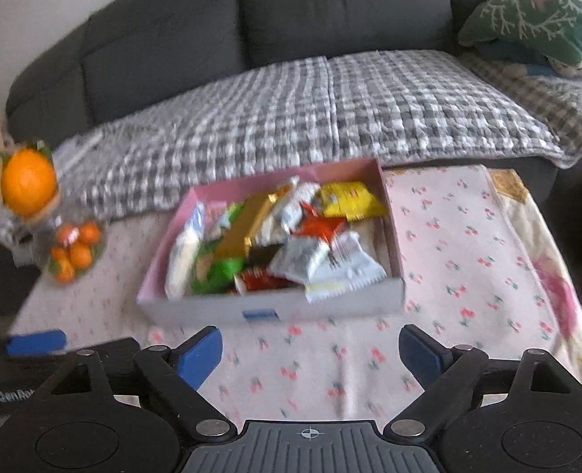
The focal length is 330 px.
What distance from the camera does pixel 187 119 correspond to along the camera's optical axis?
604 millimetres

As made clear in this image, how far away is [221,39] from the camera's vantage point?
802 millimetres

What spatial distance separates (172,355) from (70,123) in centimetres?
121.8

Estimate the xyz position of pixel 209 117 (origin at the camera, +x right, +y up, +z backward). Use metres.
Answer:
(-0.149, 0.215, -0.564)

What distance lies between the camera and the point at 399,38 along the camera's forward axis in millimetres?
695

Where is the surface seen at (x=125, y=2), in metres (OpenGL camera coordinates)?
(-0.574, 0.791, -0.815)

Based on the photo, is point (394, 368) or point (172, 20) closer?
point (394, 368)

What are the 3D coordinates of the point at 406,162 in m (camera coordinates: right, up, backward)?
(0.147, 0.097, -0.402)

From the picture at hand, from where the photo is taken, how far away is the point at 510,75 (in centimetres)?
51.2

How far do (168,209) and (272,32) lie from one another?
0.572m

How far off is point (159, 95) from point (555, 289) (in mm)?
1019

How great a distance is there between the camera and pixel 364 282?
24.8cm

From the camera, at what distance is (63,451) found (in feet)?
0.134

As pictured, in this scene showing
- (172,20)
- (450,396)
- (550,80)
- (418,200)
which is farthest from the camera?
(172,20)

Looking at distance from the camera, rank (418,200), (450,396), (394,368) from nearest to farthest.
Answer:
(450,396) < (394,368) < (418,200)

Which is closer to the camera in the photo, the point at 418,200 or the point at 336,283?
the point at 336,283

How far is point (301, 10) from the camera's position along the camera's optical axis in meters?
0.707

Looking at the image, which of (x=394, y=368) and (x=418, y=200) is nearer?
(x=394, y=368)

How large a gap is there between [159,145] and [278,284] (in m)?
0.372

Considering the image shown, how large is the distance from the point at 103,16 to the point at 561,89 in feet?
4.337

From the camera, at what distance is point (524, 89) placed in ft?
1.524

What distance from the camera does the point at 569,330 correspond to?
0.200 meters

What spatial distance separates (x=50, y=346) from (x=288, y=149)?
0.363m
